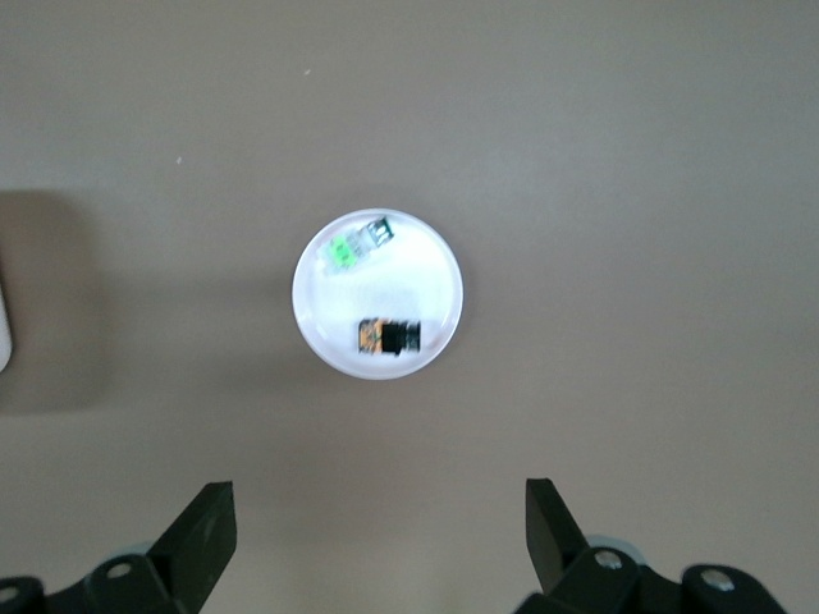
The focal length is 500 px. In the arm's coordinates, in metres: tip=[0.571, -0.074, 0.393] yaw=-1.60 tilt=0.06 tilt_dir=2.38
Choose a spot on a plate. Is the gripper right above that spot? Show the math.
Plate: pixel (407, 280)
Spot straight below the gripper: (413, 305)
Error right in the image ≈ -0.007 m
Error up in the image ≈ 0.028 m
Image right, in the arm's axes = (cos(yaw), sin(yaw)) = (cos(-1.60), sin(-1.60)) = (-0.029, -1.000)
Image up, in the arm's axes = (-sin(yaw), cos(yaw)) = (1.000, -0.029)
Move = error right × image right + error up × image up = -0.007 × (-0.029, -1.000) + 0.028 × (1.000, -0.029) = (0.028, 0.006) m
Target = tip + move = (0.571, -0.074) + (0.028, 0.006) = (0.599, -0.068) m
Length of the move = √(0.028² + 0.006²) = 0.029 m
Lined up (within 0.02 m)? 0.029 ≥ 0.02, so no
